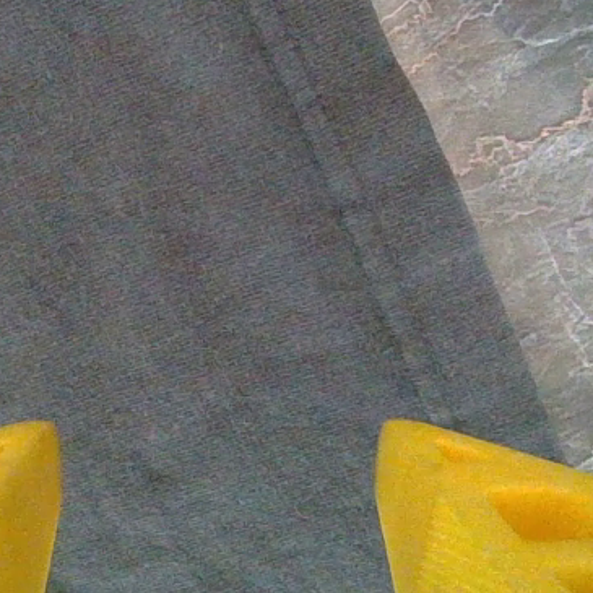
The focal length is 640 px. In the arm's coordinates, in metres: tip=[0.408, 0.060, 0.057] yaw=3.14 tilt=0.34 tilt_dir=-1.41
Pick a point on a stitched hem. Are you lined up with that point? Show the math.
Stitched hem: pixel (340, 168)
Where the gripper would land: (228, 357)
Gap right in the picture ≈ 0.022 m
Gap up in the picture ≈ 0.039 m
Picture right, in the arm's axes = (cos(yaw), sin(yaw)) = (cos(3.14), sin(3.14)) = (-1.000, 0.002)
Picture up, in the arm's axes = (-sin(yaw), cos(yaw)) = (-0.002, -1.000)
Move = gap right × picture right + gap up × picture up = 0.022 × (-1.000, 0.002) + 0.039 × (-0.002, -1.000) = (-0.022, -0.039) m
New position = tip + move = (0.408, 0.060) + (-0.022, -0.039) = (0.386, 0.021) m
Length of the move = √((-0.022)² + (-0.039)²) = 0.045 m
Lined up (within 0.02 m)? 0.045 ≥ 0.02, so no
